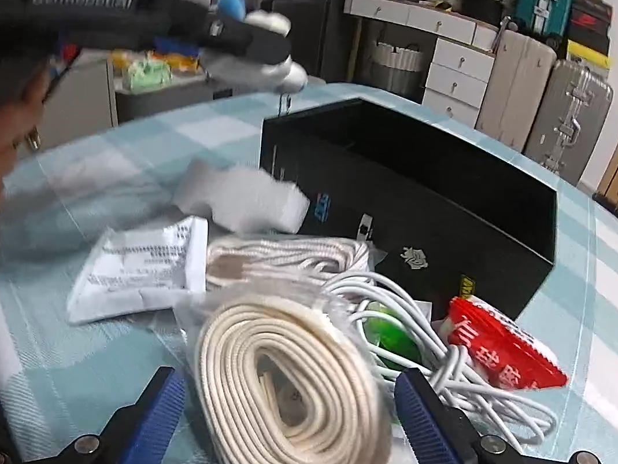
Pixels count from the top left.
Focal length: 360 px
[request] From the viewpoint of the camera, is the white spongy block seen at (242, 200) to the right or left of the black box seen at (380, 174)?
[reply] left
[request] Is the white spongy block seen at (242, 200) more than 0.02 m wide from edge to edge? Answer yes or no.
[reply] yes
